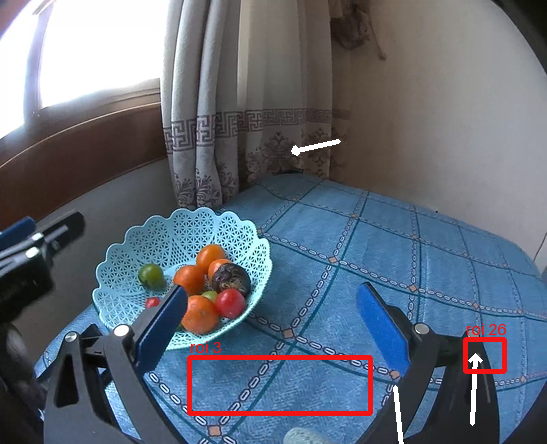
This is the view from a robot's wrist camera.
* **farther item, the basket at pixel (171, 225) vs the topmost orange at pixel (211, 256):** the basket
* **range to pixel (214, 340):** 19.3 centimeters
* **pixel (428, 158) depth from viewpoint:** 80.5 centimeters
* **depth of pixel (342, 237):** 32.9 centimeters
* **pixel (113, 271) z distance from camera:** 21.0 centimeters
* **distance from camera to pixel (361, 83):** 81.7 centimeters
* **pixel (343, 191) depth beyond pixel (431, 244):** 17.2 centimeters
